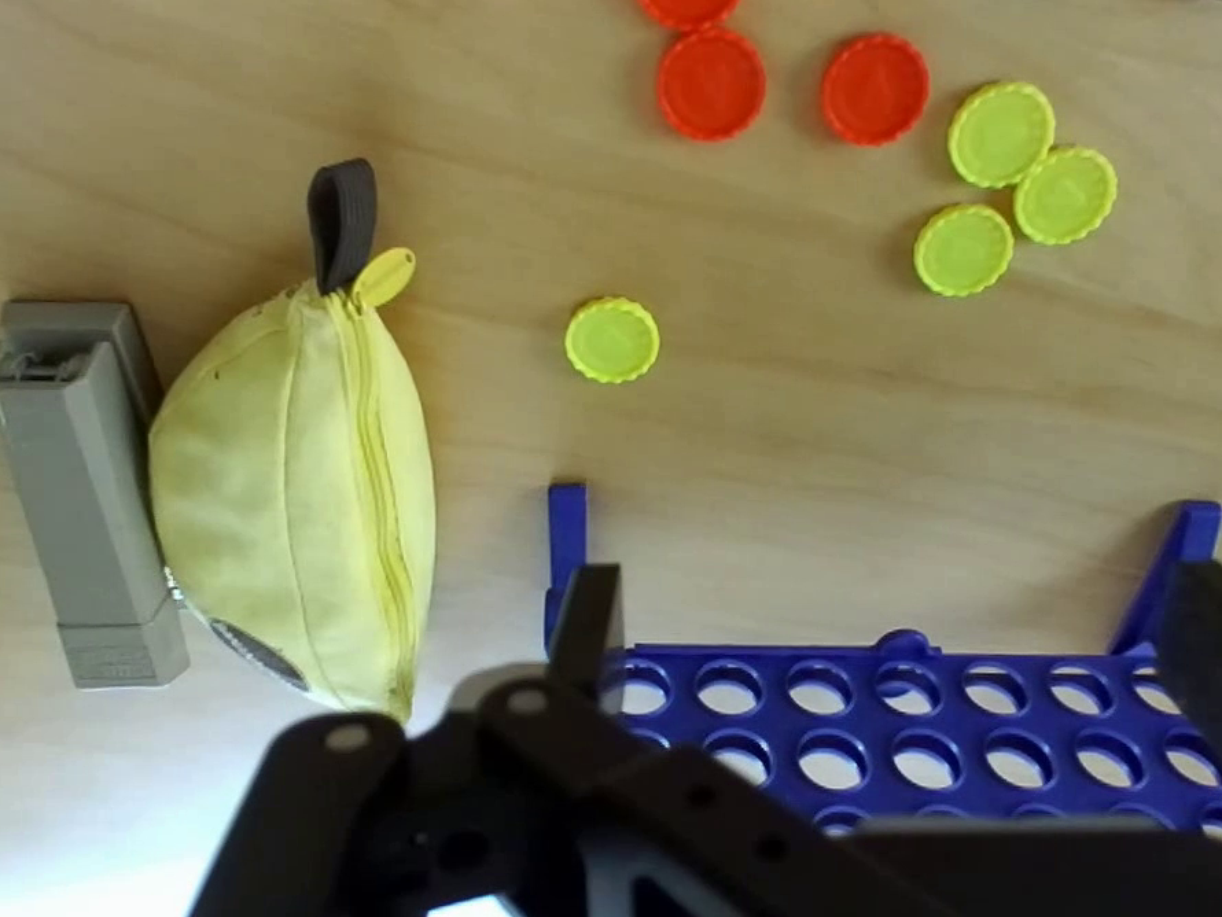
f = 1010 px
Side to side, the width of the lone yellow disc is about 34 mm.
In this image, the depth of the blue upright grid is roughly 369 mm.
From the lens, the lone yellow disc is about 349 mm away.
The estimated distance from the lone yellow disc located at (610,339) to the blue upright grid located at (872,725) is 169 mm.
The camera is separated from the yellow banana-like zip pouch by 334 mm.
